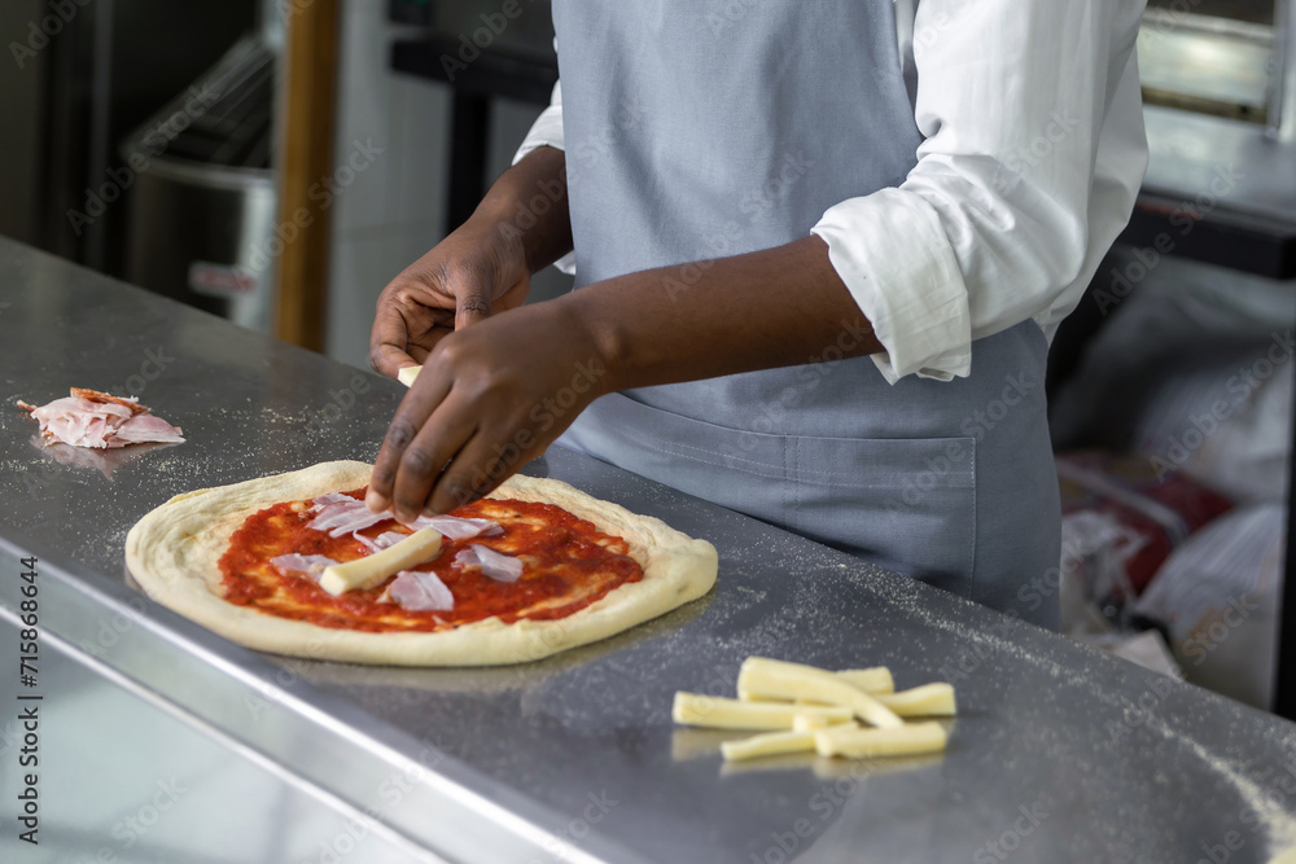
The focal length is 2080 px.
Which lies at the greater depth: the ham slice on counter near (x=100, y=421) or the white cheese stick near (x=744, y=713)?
the ham slice on counter

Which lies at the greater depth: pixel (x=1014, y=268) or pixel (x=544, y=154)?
pixel (x=544, y=154)

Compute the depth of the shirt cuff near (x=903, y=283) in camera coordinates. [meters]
The camera is 1.077 metres from the shirt cuff near (x=903, y=283).

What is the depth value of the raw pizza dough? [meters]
Somewhere near 1.044 metres.

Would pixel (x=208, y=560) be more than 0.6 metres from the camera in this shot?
yep

